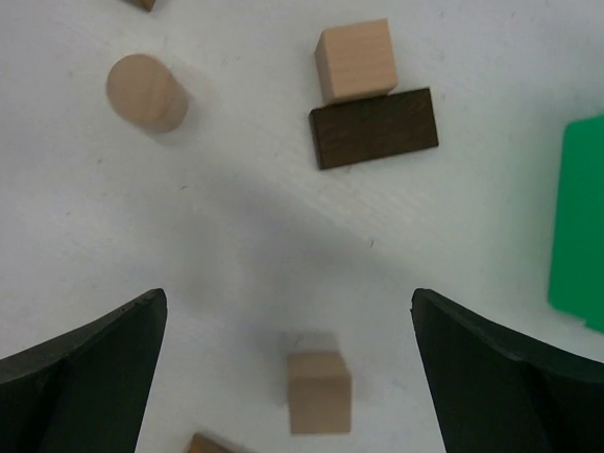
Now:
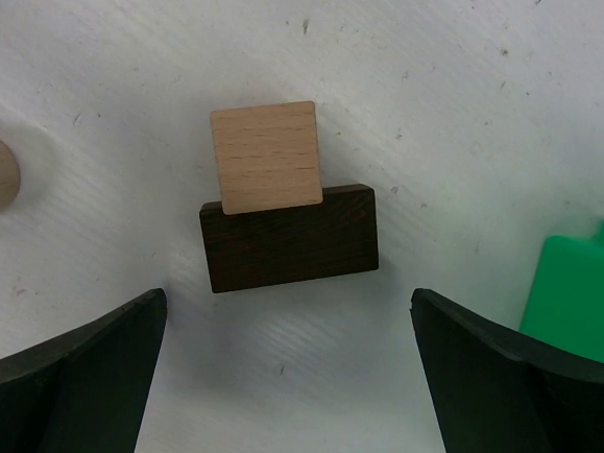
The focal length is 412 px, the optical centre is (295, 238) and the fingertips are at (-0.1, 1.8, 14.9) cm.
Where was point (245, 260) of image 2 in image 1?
[344, 142]
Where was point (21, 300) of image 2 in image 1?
[184, 193]
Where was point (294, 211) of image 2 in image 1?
[376, 104]
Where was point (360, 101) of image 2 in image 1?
[414, 32]
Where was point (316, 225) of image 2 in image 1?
[392, 115]
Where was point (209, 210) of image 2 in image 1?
[317, 109]
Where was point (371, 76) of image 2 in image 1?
[419, 16]
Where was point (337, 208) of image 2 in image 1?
[405, 101]
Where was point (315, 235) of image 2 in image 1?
[391, 122]
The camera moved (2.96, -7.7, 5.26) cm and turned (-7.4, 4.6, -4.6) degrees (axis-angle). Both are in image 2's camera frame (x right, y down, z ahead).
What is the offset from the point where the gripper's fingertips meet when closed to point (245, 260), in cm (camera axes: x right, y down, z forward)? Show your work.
Same point in image 1: (344, 142)
Lens distortion: small
Without the rotation = (344, 142) rotated by (7.4, -4.6, 4.6) degrees = (322, 88)
Shift in y = 88 - 260 = -172 px
Pixels from centre = 88 - 238 = -150 px
Depth = (focal length * move down - pixels from centre * move ahead) / shift = (412 * (-7.7) - (-150) * 5.26) / (-172) = (-3172.4 - (-789)) / (-172) = -2383.4 / (-172) = 13.9 cm
Right of the camera = (x - centre x) * depth / focal length = (245 - 295) * 13.9 / 412 = -1.7 cm
Down from the camera = (y - centre y) * depth / focal length = (260 - 238) * 13.9 / 412 = 0.7 cm
From the fingertips = (right, down, depth) - fingertips = (-1.7, 0.7, 13.9) - (-0.1, 1.8, 14.9) = (-1.6, -1.1, -1.0) cm
Would closing now pinch that exact spot? maybe
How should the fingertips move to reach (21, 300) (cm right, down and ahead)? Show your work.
Same point in image 1: (184, 193)
Lens distortion: small
Without the rotation = (184, 193) rotated by (7.4, -4.6, 4.6) degrees = (151, 126)
Shift in y = 126 - 300 = -174 px
Pixels from centre = 126 - 238 = -112 px
Depth = (focal length * move down - pixels from centre * move ahead) / shift = (412 * (-7.7) - (-112) * 5.26) / (-174) = (-3172.4 - (-589.12)) / (-174) = -2583.28 / (-174) = 14.8 cm
Right of the camera ≈ -10.0 cm
Down from the camera ≈ 2.3 cm
From the fingertips = (right, down, depth) - fingertips = (-10.0, 2.3, 14.8) - (-0.1, 1.8, 14.9) = (-9.9, 0.5, -0.1) cm
Would closing now pinch that exact spot? no
